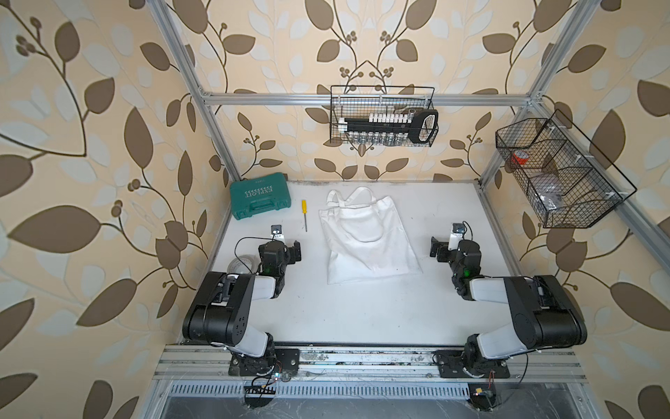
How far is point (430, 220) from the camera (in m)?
1.091
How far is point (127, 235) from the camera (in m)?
0.644
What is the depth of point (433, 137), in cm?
87.4
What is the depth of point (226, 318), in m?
0.451
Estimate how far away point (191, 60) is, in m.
0.850
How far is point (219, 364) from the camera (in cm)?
76.7
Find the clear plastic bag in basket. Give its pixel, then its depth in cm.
(552, 193), 75.5 cm
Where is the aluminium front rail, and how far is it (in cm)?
(318, 366), 75.5 cm
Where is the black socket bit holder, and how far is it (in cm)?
(419, 126), 85.8 cm
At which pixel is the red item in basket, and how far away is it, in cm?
(520, 156), 88.7 cm
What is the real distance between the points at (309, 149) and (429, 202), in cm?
59.1
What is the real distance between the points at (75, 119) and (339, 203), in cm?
81.0
